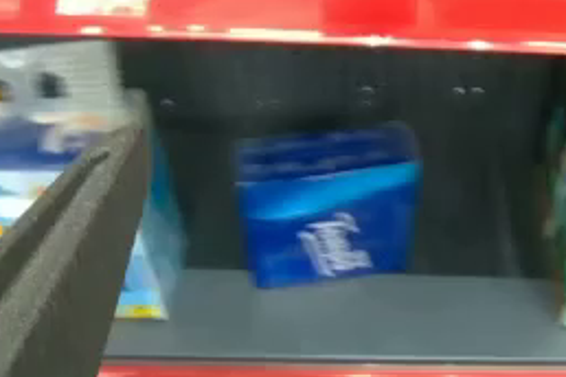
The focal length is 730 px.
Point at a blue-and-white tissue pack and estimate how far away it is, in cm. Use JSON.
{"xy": [330, 183], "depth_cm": 58.8}
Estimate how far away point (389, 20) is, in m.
0.331
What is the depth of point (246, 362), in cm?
63.8
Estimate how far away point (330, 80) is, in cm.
77.2
